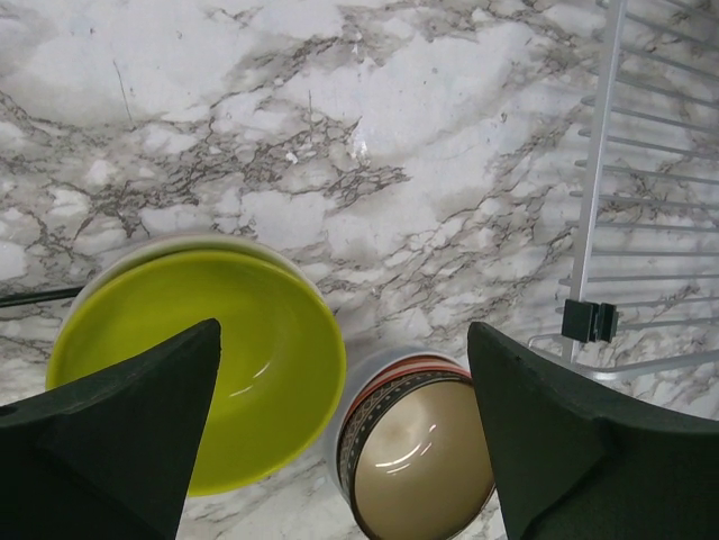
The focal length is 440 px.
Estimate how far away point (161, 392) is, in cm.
10.4
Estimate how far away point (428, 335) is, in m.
0.364
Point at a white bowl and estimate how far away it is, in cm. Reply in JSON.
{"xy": [373, 365], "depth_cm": 28.3}
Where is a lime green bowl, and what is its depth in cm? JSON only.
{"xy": [281, 377], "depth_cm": 22.7}
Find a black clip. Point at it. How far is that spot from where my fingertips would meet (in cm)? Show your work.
Where the fingertips would meet: at (343, 331), depth ≈ 14.9 cm
Black clip: at (588, 321), depth ≈ 32.7 cm
Ahead = object depth - fingertip depth = 32.7 - 14.9 = 17.8 cm
Right of the fingertips ≈ 17.5 cm
Down from the fingertips ≈ 1.5 cm
Straight-line distance = √(ahead² + right² + down²) = √(17.8² + 17.5² + 1.5²) = 25.0 cm
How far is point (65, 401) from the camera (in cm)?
8.1
